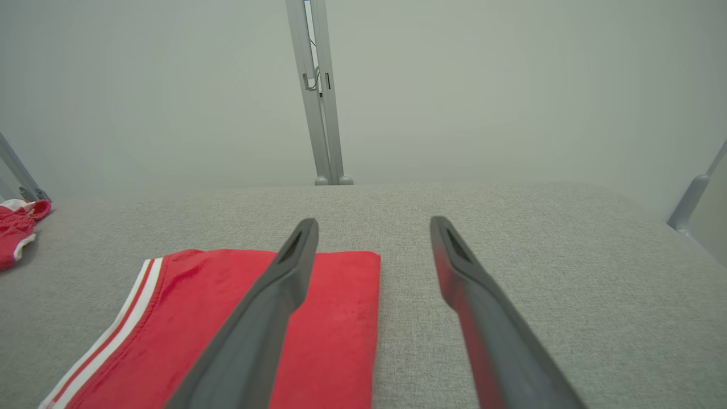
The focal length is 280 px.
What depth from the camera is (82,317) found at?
258 millimetres

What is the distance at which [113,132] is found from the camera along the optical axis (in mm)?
753

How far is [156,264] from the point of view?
0.25 m

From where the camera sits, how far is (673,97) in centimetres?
59.3

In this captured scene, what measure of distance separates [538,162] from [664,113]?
0.29 meters

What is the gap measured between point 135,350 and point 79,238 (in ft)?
0.94

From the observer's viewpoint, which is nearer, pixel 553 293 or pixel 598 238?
pixel 553 293

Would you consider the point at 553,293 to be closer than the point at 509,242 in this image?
Yes

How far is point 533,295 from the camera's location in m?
0.26

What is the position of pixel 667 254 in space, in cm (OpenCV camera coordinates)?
(33.8, 5.6, 29.5)

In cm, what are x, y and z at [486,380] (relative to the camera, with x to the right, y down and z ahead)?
(2.8, 3.9, 6.2)

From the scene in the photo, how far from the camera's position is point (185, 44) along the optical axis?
62.4 centimetres

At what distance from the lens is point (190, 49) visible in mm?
629

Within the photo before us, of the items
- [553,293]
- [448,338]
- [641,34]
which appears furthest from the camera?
[641,34]

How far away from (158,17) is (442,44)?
24.69 inches

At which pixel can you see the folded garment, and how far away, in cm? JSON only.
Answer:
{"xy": [340, 318], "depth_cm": 21.4}

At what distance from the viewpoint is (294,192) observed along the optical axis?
45.0 centimetres

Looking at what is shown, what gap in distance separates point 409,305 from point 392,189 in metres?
0.23
